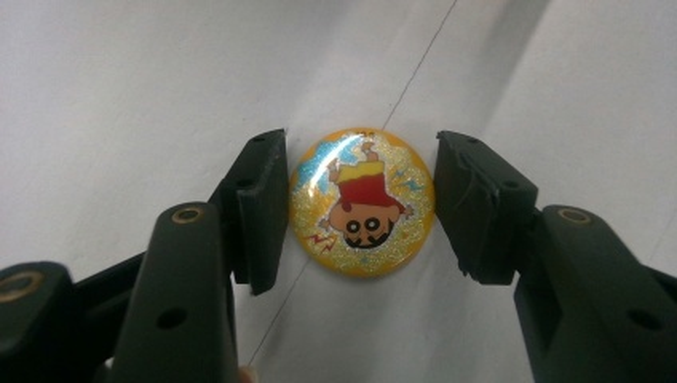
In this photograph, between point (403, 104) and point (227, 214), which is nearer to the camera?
point (227, 214)

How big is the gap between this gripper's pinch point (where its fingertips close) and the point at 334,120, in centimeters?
1.9

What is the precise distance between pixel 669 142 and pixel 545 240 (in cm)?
8.0

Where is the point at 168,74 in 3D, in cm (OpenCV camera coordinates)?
(-5.4, -3.8, 11.0)

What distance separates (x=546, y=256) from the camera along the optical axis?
0.214 feet

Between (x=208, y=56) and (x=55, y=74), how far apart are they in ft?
0.163

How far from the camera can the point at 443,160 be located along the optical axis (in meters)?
0.094

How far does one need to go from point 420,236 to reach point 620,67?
8.6 centimetres

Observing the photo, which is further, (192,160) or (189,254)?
(192,160)

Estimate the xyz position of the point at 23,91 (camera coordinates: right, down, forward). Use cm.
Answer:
(-10.1, -3.2, 11.0)

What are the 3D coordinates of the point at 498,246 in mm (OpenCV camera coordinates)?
(35, 12, 75)

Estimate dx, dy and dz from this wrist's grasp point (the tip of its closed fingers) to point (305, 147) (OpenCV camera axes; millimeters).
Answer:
(-15, -9, 1)

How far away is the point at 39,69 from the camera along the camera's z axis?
4.35 inches

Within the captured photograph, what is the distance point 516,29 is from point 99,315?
5.23 inches

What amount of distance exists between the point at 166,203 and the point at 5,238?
0.051 m

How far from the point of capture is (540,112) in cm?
10.8

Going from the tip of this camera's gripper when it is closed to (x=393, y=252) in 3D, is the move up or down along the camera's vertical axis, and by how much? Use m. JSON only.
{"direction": "down", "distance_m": 0.021}

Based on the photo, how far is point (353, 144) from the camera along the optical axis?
9.5cm

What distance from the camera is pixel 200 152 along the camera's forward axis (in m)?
0.109

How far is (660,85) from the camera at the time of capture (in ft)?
0.357

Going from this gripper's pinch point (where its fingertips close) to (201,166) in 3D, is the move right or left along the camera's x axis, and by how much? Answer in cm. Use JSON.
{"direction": "left", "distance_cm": 4.8}

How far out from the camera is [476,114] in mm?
108

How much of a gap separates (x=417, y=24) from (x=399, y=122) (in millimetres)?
32

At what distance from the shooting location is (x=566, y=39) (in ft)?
0.359
